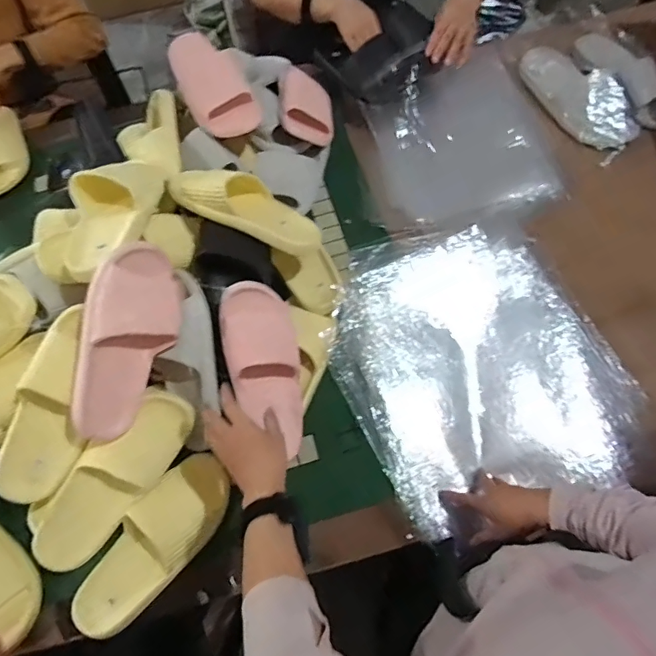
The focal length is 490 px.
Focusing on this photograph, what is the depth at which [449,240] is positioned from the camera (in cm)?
80.7

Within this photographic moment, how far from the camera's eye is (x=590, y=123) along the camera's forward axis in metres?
0.87

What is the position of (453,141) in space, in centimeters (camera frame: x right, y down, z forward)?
(22.9, -34.0, 88.7)

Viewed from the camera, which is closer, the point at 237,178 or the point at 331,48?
the point at 237,178

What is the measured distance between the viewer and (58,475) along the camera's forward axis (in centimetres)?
64.7

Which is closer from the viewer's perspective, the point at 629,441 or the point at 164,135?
the point at 629,441

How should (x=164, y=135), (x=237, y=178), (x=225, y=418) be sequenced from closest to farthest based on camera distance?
(x=225, y=418) < (x=237, y=178) < (x=164, y=135)

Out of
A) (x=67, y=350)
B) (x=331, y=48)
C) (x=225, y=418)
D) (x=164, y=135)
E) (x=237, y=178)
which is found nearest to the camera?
(x=225, y=418)

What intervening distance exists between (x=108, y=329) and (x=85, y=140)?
1.427 feet

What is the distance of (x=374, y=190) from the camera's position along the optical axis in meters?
0.90

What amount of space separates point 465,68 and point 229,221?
55.5 cm

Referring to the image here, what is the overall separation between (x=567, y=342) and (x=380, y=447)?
1.073 feet

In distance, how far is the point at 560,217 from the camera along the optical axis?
3.196 ft

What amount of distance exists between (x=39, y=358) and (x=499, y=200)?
0.78 meters

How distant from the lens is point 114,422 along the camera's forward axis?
0.64m

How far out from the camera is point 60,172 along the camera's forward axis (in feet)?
3.06

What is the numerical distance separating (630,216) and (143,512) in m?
0.95

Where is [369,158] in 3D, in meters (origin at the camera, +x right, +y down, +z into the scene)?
(0.079, -0.320, 0.922)

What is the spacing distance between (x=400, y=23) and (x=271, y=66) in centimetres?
25.2

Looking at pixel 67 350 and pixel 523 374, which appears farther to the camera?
pixel 523 374

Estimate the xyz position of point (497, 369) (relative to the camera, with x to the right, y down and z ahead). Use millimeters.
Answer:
(262, 64, 741)

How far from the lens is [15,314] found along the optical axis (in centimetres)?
67.9

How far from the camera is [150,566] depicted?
654 millimetres
